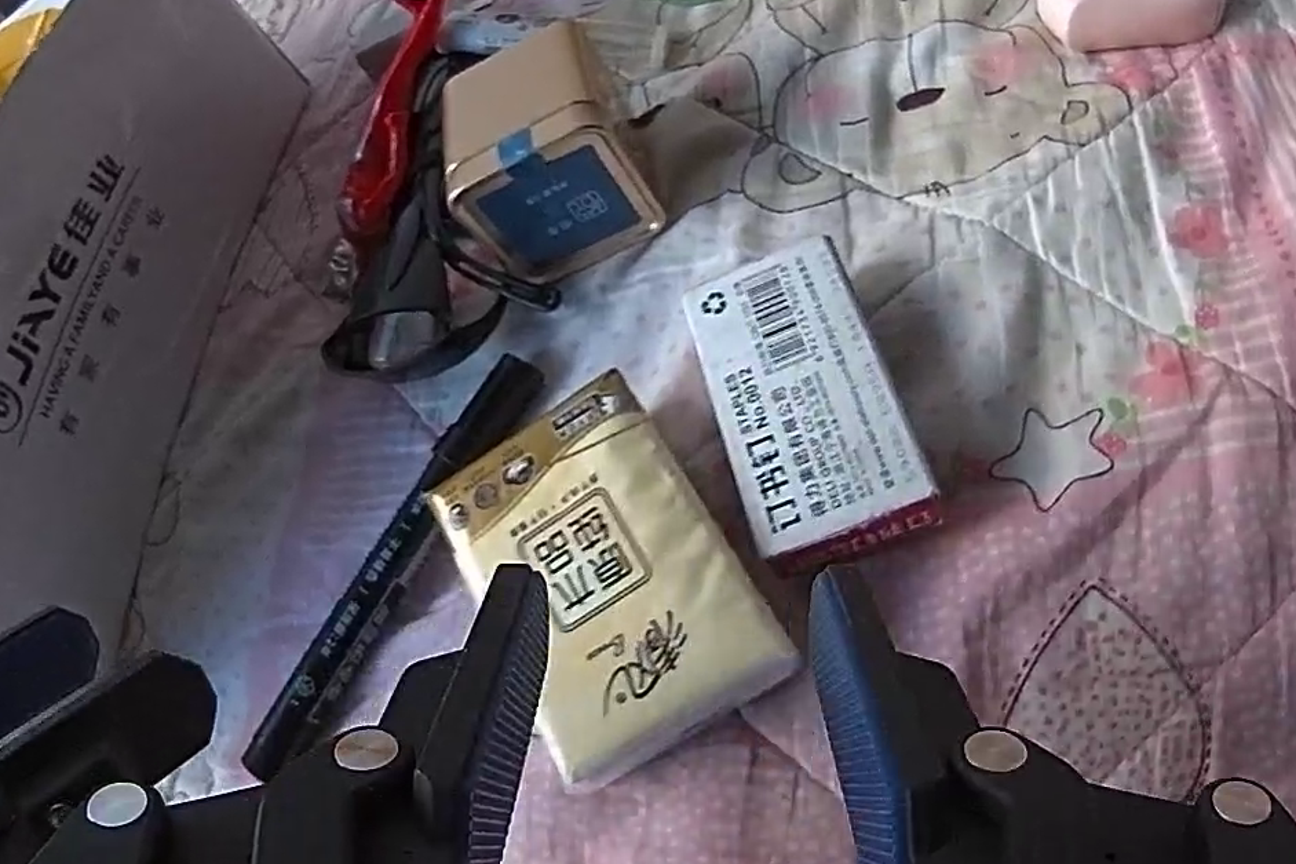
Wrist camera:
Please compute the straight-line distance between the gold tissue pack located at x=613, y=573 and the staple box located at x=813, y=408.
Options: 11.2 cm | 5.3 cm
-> 5.3 cm
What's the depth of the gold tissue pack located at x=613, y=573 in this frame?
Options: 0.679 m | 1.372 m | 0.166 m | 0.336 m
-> 0.166 m
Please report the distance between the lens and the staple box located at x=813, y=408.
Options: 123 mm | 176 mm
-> 176 mm
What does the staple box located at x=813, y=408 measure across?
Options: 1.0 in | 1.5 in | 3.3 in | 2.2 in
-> 1.5 in
